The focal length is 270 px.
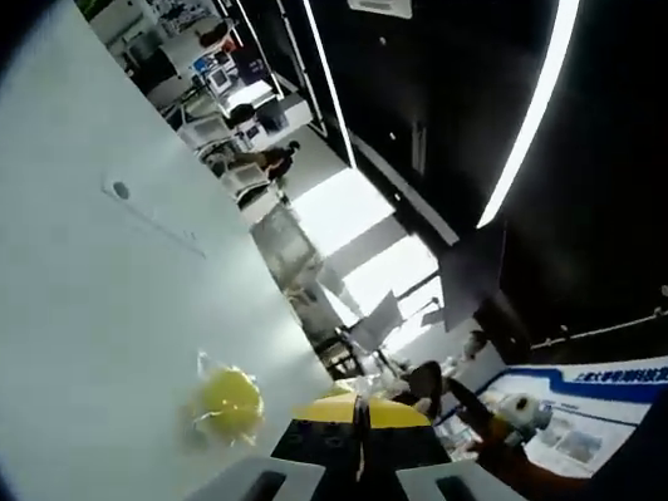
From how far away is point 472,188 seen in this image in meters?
3.044

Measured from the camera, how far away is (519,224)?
2.485m

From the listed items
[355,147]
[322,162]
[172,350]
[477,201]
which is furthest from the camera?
[322,162]

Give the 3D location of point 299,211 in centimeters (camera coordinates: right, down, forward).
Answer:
(-73.5, -82.2, 555.9)

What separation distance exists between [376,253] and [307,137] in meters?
3.657

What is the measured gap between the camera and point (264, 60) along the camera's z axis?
2497 millimetres

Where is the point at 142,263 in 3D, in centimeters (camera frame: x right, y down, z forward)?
(-27.6, 1.1, 30.8)

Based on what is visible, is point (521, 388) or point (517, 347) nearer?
point (521, 388)

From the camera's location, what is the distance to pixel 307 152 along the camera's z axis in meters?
6.209

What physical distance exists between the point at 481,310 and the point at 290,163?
12.584 feet

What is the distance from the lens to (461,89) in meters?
2.101

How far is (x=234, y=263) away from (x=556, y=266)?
3.110 metres

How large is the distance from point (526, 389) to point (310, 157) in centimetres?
617.8

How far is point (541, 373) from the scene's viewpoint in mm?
2195

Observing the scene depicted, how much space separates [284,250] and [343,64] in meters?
3.666

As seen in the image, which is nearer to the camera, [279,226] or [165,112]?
[279,226]

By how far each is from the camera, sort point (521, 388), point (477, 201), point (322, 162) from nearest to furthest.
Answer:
point (521, 388) < point (477, 201) < point (322, 162)

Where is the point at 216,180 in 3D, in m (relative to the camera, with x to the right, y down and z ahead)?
(-0.499, -0.301, 1.019)

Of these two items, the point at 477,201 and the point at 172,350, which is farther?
the point at 477,201

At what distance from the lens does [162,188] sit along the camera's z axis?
48.9 centimetres

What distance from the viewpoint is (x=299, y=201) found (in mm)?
5655

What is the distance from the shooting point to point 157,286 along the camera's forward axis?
0.315m

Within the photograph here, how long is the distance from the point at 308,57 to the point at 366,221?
364.2 cm
